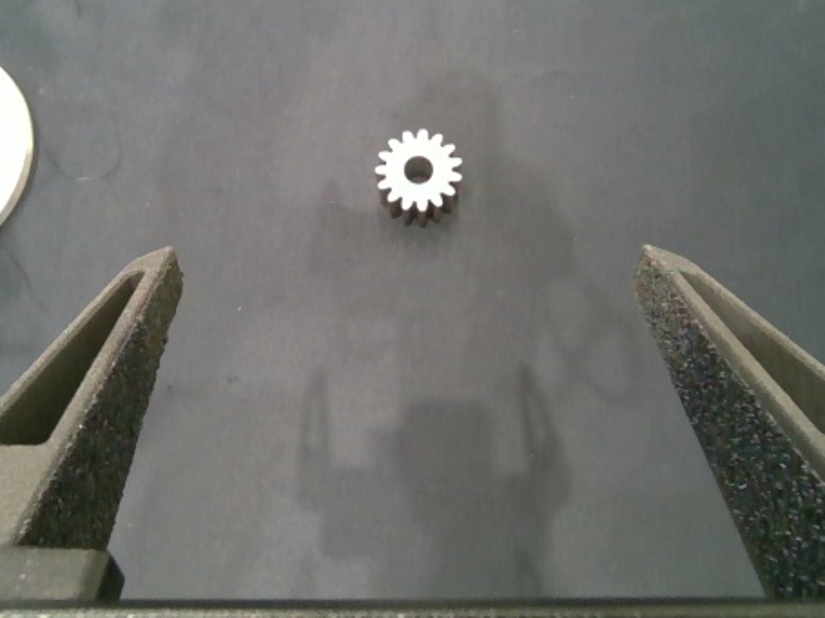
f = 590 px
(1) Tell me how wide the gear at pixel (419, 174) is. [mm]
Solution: I'd put it at 40 mm.
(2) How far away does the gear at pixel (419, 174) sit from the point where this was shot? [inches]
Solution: Approximately 12.0 in.
